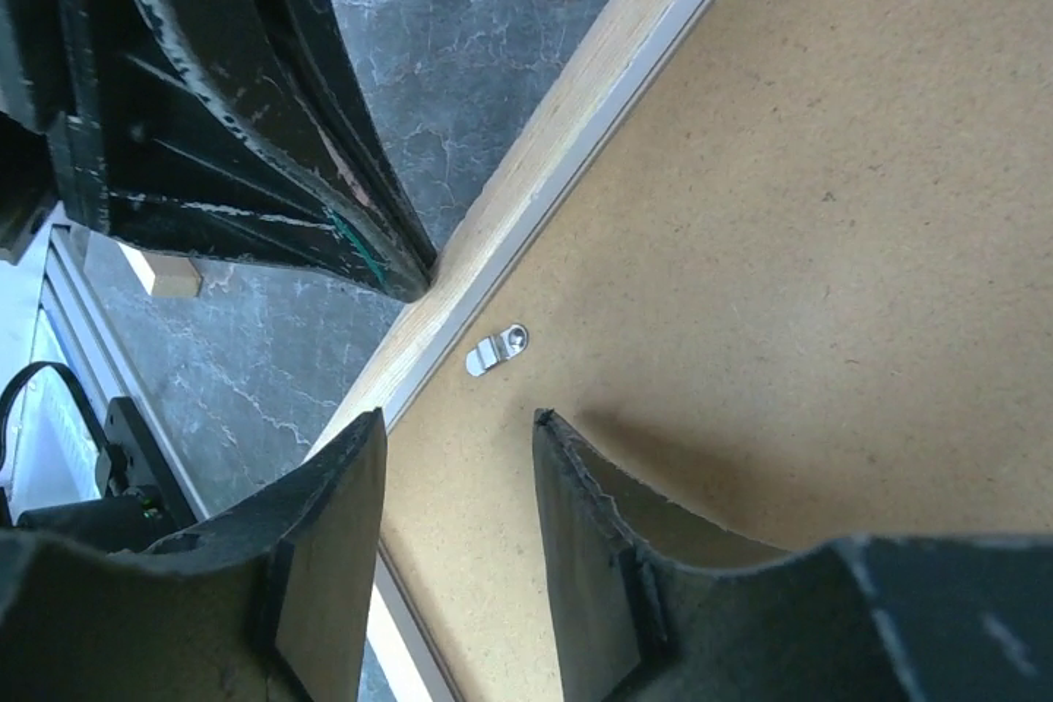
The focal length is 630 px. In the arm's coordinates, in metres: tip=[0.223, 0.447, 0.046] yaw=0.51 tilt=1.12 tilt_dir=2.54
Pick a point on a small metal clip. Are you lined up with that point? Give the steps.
Small metal clip: at (500, 347)
Where the gripper would land if lowered vertically: (523, 420)
Offset right in the picture: about -0.006 m
Offset up in the picture: about 0.020 m
Picture right, in the arm's axes = (cos(yaw), sin(yaw)) = (cos(0.51), sin(0.51)) = (0.873, 0.488)
Picture up, in the arm's axes = (-sin(yaw), cos(yaw)) = (-0.488, 0.873)
Move = offset right * picture right + offset up * picture up = -0.006 * (0.873, 0.488) + 0.020 * (-0.488, 0.873) = (-0.015, 0.015) m
New position = tip + move = (0.223, 0.447) + (-0.015, 0.015) = (0.208, 0.462) m
Distance to move = sqrt((-0.015)^2 + 0.015^2) = 0.021 m
Lined up (within 0.02 m)? 0.021 >= 0.02, so no
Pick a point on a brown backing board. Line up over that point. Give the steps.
Brown backing board: at (797, 284)
Where the gripper would land if lowered vertically: (523, 420)
Offset right in the picture: about 0.068 m
Offset up in the picture: about 0.029 m
Picture right, in the arm's axes = (cos(yaw), sin(yaw)) = (cos(0.51), sin(0.51)) = (0.873, 0.488)
Picture up, in the arm's axes = (-sin(yaw), cos(yaw)) = (-0.488, 0.873)
Move = offset right * picture right + offset up * picture up = 0.068 * (0.873, 0.488) + 0.029 * (-0.488, 0.873) = (0.045, 0.059) m
New position = tip + move = (0.223, 0.447) + (0.045, 0.059) = (0.268, 0.506) m
Distance to move = sqrt(0.045^2 + 0.059^2) = 0.074 m
Lined up already (within 0.02 m)? 0.074 >= 0.02, so no
